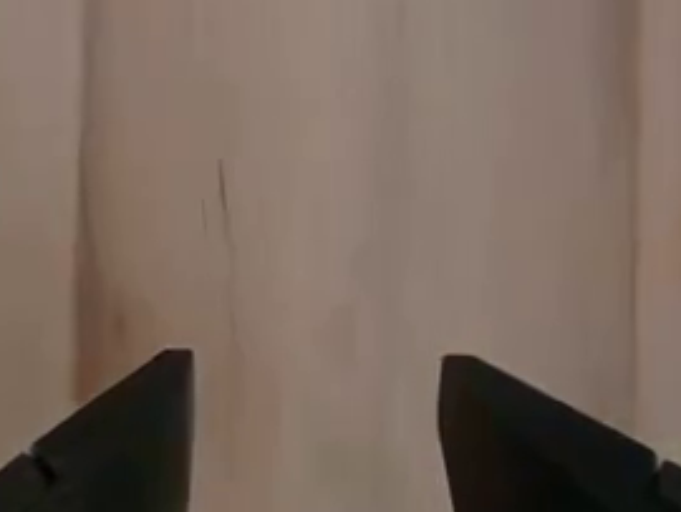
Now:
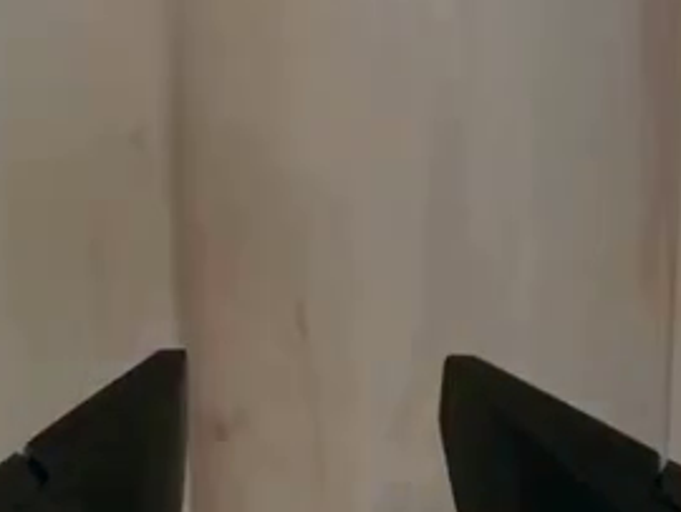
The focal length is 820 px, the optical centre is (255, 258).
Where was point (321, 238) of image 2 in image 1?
[249, 111]
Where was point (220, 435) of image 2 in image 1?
[116, 334]
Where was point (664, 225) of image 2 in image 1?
[622, 150]
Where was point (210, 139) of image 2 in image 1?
out of view
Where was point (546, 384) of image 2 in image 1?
[499, 315]
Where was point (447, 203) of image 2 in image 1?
[391, 92]
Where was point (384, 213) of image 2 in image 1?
[321, 93]
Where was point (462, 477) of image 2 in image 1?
on the gripper
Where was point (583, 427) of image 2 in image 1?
on the gripper
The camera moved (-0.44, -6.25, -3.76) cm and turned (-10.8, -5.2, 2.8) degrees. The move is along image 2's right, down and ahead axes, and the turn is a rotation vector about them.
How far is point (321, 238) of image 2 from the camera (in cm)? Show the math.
In image 1: (249, 111)
Lens distortion: small
Corrected for the turn = (249, 111) rotated by (10.8, 5.2, -2.8) degrees = (314, -58)
Disparity in y = -58 - 238 = -296 px
Pixels from centre = -58 - 258 = -316 px
Depth = (focal length * move down - pixels from centre * move ahead) / disparity = (820 * (-6.25) - (-316) * (-3.76)) / (-296) = (-5125 - 1188.16) / (-296) = -6313.16 / (-296) = 21.3 cm
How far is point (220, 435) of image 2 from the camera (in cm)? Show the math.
In image 1: (116, 334)
Lens distortion: small
Corrected for the turn = (116, 334) rotated by (10.8, 5.2, -2.8) degrees = (192, 184)
Disparity in y = 184 - 435 = -251 px
Pixels from centre = 184 - 258 = -74 px
Depth = (focal length * move down - pixels from centre * move ahead) / disparity = (820 * (-6.25) - (-74) * (-3.76)) / (-251) = (-5125 - 278.24) / (-251) = -5403.24 / (-251) = 21.5 cm
